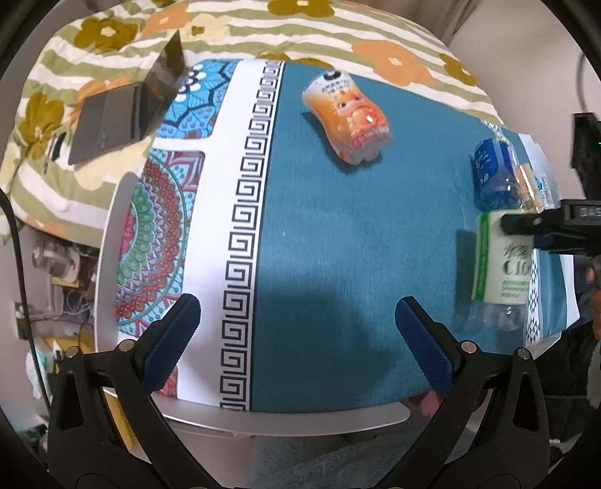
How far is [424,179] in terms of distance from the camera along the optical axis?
231 millimetres

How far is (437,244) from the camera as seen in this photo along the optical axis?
0.696ft

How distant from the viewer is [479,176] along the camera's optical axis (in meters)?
0.229

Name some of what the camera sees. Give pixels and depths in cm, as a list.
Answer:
- open laptop (124, 112): 41.7 cm
- white table (300, 419): 14.3 cm
- flowered bedcover (262, 34): 54.0 cm

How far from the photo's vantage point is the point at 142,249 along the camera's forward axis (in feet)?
0.556

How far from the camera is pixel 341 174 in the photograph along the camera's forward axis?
0.714 ft

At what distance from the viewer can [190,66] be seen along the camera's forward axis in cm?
47.6

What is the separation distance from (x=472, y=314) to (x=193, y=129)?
37.1 centimetres

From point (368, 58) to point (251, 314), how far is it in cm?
74.7

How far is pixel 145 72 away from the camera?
0.470 m

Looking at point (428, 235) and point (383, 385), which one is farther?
point (428, 235)

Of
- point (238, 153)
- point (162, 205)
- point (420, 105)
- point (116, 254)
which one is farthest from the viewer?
point (420, 105)

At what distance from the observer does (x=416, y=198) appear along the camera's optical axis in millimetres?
223

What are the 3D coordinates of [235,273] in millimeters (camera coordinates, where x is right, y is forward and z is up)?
(-52, 182, -36)

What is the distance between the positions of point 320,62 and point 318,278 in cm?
60.0

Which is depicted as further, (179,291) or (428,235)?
(428,235)

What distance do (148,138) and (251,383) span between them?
1.669 feet

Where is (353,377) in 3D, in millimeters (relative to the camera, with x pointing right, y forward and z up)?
(48, 169, -128)
